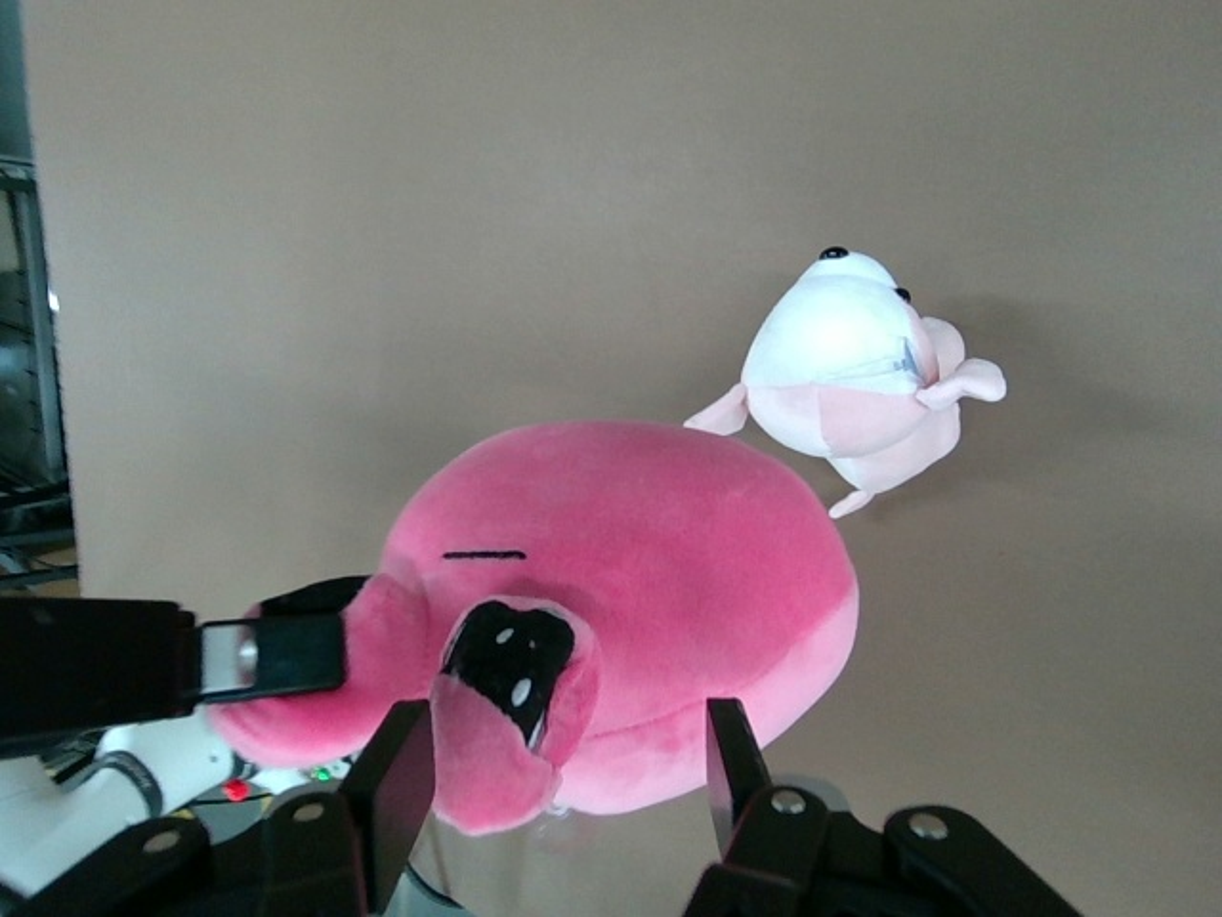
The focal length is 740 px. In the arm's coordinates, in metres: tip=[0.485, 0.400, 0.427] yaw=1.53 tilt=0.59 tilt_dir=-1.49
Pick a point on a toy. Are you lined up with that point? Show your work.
Toy: pixel (854, 381)
Going straight down, the gripper lands at: (754, 587)
Offset right in the image: about -0.012 m (as if seen from straight overhead; perspective puts the point's pixel right of the landing spot)
Offset up in the image: about 0.058 m
Image right, in the arm's axes = (cos(yaw), sin(yaw)) = (cos(1.53), sin(1.53)) = (0.041, 0.999)
Image up, in the arm's axes = (-sin(yaw), cos(yaw)) = (-0.999, 0.041)
Move = offset right * image right + offset up * image up = -0.012 * (0.041, 0.999) + 0.058 * (-0.999, 0.041) = (-0.058, -0.010) m
New position = tip + move = (0.485, 0.400) + (-0.058, -0.010) = (0.427, 0.390) m
Length of the move = sqrt((-0.058)^2 + (-0.010)^2) = 0.059 m
Lined up (within 0.02 m)? 0.059 >= 0.02, so no
